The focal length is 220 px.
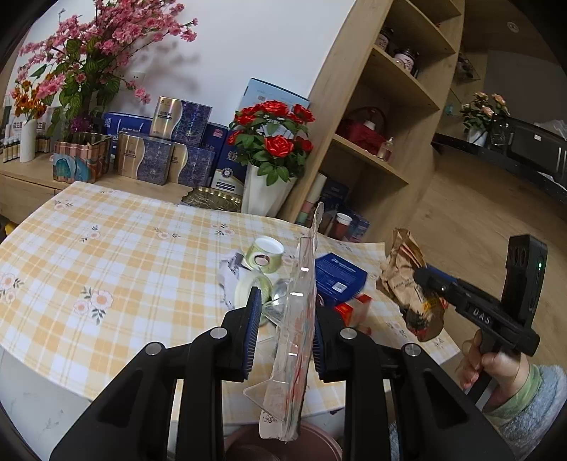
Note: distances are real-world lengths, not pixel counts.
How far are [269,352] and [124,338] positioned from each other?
212 millimetres

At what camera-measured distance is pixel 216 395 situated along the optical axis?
0.153ft

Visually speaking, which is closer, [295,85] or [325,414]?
[325,414]

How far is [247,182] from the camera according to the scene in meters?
0.71

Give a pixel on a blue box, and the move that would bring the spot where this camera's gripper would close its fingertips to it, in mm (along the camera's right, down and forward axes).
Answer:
(338, 277), offset (123, 54, 324)

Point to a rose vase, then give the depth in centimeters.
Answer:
(262, 195), 69.4 centimeters

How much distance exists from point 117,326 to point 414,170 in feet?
3.32

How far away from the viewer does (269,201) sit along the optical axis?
710 millimetres

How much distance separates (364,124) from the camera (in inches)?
33.69

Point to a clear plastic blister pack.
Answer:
[298, 312]

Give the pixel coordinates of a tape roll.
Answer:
(247, 286)

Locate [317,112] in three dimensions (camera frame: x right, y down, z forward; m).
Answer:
(0.132, -0.458, 0.712)

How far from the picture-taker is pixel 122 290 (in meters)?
0.27

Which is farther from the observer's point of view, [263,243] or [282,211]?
[282,211]

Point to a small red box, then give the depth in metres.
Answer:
(351, 309), 0.364 metres

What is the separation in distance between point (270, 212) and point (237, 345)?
68.2cm

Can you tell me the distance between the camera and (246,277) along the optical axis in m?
0.32

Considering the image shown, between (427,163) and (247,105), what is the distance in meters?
0.78

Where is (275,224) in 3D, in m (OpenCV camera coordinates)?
(-0.022, -0.038, 0.708)

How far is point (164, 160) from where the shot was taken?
678mm

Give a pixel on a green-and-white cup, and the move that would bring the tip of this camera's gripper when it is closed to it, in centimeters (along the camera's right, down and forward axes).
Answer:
(267, 254), offset (-3.0, 0.3, 32.6)

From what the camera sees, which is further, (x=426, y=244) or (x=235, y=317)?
(x=426, y=244)

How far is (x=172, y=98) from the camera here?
23.33 inches
